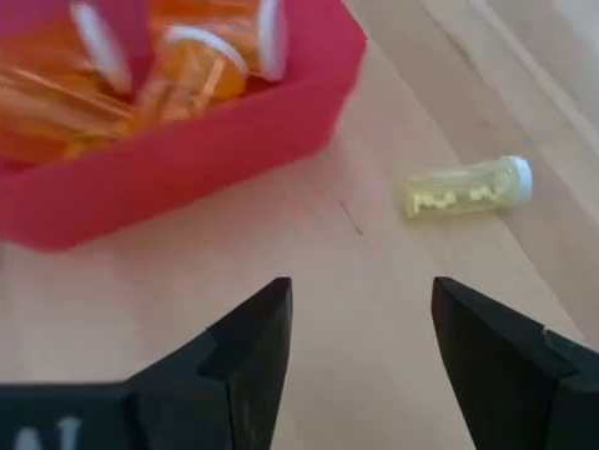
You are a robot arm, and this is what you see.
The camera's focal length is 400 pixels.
Which direction, left or right, do you sweep the yellow-green vial to get it farther from the gripper, as the camera sees it?
Answer:
right
Turning the picture 90 degrees anticlockwise into portrait, which half would hold the yellow-green vial, the top or bottom?
Answer:
top
If I pad the canvas so the red bin near (46, 206) ends up centred, which side needs the extra padding, left or right?
Answer:
left
